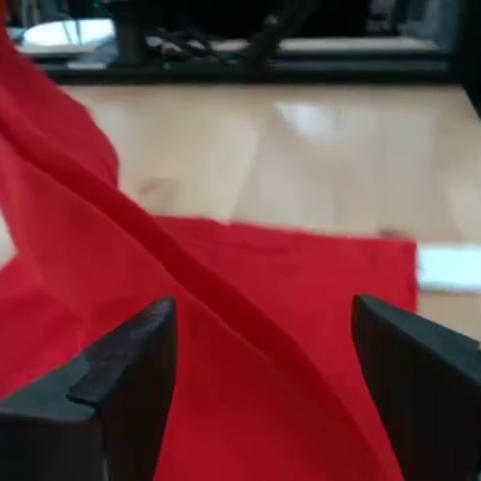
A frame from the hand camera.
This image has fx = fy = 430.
### Tell me the sideways distance I'd have to cover to line up with the small white tag at <465, 271>. Tell me briefly.
From here, 4.8 inches to the right.

### Could you estimate how far the small white tag at <465, 271> is from the camera? Tell me briefly.
Estimated at 9.3 inches.

